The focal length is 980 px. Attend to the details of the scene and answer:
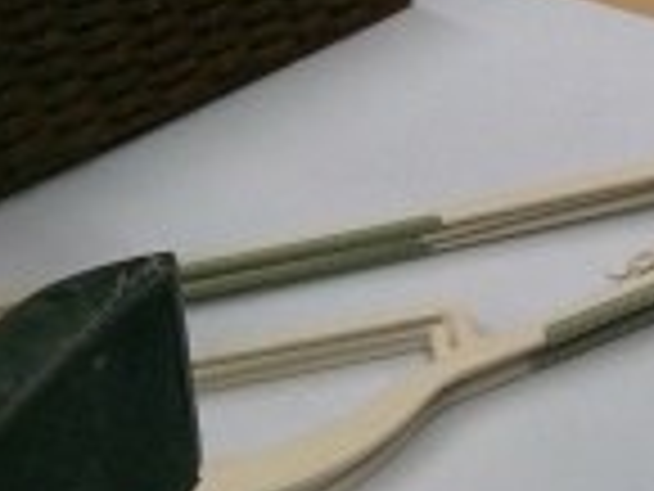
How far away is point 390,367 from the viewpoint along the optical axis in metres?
0.34

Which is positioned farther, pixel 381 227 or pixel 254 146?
pixel 254 146

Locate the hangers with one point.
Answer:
(516, 281)

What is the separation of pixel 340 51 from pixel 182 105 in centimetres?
9.2

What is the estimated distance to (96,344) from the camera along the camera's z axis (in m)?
0.08

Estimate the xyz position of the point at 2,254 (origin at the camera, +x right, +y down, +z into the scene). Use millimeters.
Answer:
(-130, 3, 452)

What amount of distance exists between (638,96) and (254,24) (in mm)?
199

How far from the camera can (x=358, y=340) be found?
1.160ft

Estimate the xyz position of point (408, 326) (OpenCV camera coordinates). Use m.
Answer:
(0.030, 0.029, 0.353)

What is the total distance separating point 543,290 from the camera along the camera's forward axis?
1.169 feet

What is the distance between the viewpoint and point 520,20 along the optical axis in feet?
1.77

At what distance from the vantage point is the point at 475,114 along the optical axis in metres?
0.47

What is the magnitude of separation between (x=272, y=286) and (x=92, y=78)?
0.15m

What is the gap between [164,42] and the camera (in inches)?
19.52

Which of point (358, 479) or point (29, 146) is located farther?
point (29, 146)

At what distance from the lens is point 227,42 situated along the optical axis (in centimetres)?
51.5

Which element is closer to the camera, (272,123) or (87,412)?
(87,412)

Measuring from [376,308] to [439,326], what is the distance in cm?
3.0
